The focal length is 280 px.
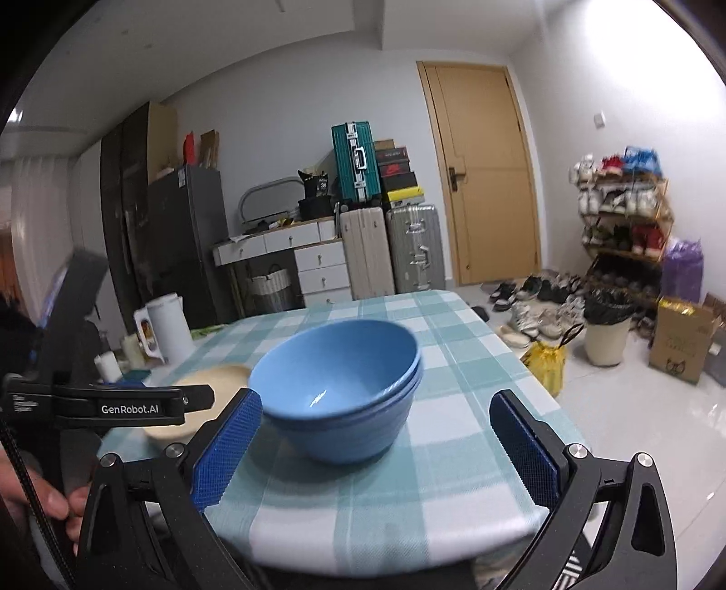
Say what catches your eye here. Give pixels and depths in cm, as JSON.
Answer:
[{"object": "blue bowls", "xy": [340, 385], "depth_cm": 32.3}, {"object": "cream plates", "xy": [229, 382], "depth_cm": 39.8}]

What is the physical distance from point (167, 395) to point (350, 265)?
1777 mm

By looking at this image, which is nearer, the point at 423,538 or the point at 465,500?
the point at 423,538

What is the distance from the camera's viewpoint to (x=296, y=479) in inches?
9.23

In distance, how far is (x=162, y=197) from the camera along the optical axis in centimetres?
158.1

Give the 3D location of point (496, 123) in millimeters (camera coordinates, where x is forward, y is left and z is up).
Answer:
(1928, -1107, 1746)

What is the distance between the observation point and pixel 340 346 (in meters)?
0.332

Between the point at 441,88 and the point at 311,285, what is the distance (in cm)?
208.8

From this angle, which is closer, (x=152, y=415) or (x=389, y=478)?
(x=152, y=415)

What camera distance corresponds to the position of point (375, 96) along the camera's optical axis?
1.864 metres

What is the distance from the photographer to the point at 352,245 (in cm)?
181.3

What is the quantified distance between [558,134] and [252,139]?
2.634m

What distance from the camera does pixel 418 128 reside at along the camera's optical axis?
1971 millimetres

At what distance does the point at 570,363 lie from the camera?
39.66 inches

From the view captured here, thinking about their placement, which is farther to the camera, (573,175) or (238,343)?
(573,175)

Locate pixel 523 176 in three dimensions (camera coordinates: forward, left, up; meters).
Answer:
(2.093, -1.372, 1.274)

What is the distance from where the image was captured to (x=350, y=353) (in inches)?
12.99

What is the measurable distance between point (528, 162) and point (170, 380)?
9.496 ft
